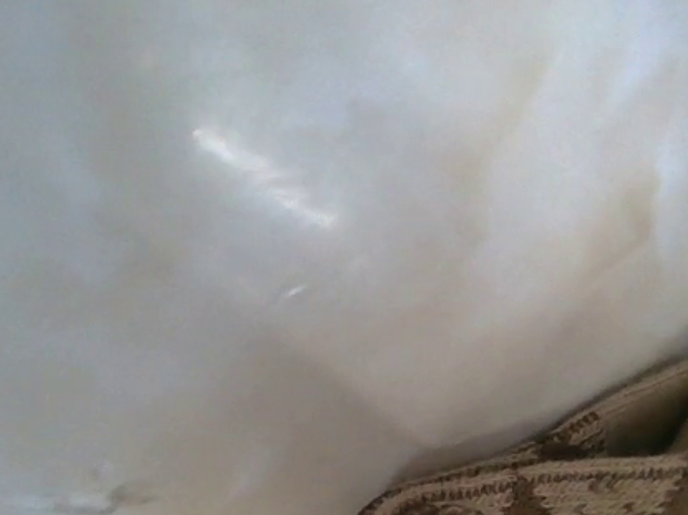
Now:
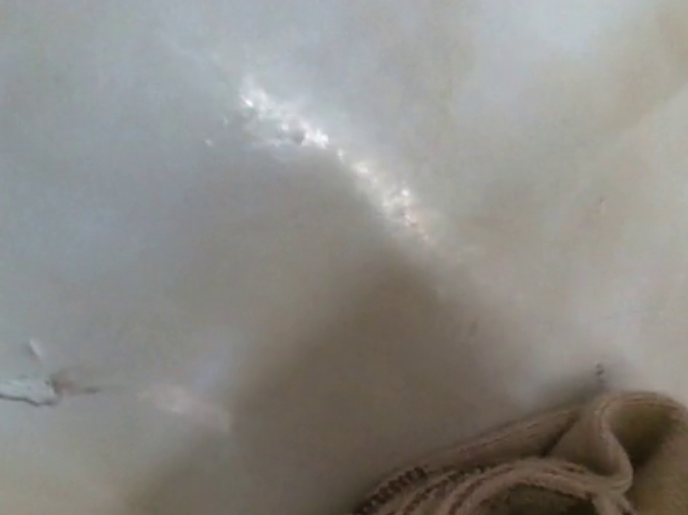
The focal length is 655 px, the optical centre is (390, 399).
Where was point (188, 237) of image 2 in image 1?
[243, 375]
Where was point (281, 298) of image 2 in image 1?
[311, 419]
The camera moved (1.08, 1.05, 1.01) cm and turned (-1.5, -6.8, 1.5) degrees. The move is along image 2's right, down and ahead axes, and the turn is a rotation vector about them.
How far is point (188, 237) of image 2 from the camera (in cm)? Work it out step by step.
Same point in image 1: (243, 375)
Lens distortion: small
Without the rotation = (243, 375) rotated by (1.5, 6.8, -1.5) degrees = (322, 361)
Shift in x = 322 - 188 = 134 px
Pixels from centre = 322 - 390 = -68 px
Depth = (focal length * move right - pixels from centre * move ahead) / shift = (655 * 1.08 - (-68) * 1.01) / 134 = (707.4 - (-68.68)) / 134 = 776.08 / 134 = 5.8 cm
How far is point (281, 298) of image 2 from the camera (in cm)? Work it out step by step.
Same point in image 1: (311, 419)
Lens distortion: small
Without the rotation = (311, 419) rotated by (1.5, 6.8, -1.5) degrees = (389, 403)
Shift in x = 389 - 281 = 108 px
Pixels from centre = 389 - 390 = -1 px
Depth = (focal length * move right - pixels from centre * move ahead) / shift = (655 * 1.08 - (-1) * 1.01) / 108 = (707.4 - (-1.01)) / 108 = 708.41 / 108 = 6.6 cm
